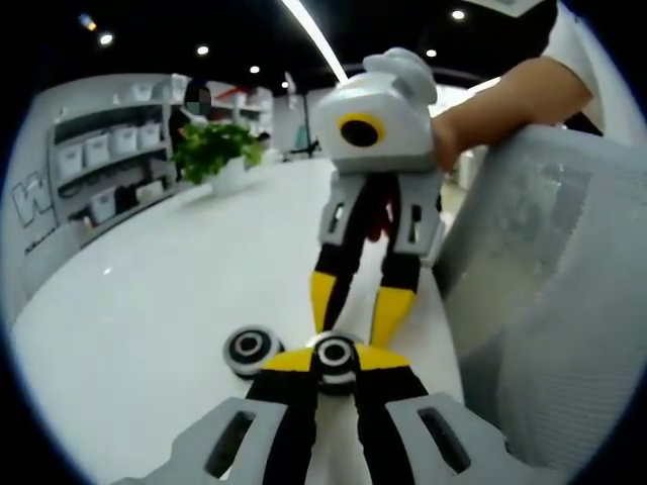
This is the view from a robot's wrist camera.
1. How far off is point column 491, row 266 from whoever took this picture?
15.6 centimetres
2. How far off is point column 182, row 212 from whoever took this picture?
57.9 centimetres
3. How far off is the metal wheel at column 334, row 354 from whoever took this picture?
12.5 centimetres
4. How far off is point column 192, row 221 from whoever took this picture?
46.4 centimetres
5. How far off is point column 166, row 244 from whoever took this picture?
35.4 centimetres
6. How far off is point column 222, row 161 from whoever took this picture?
62.3 centimetres
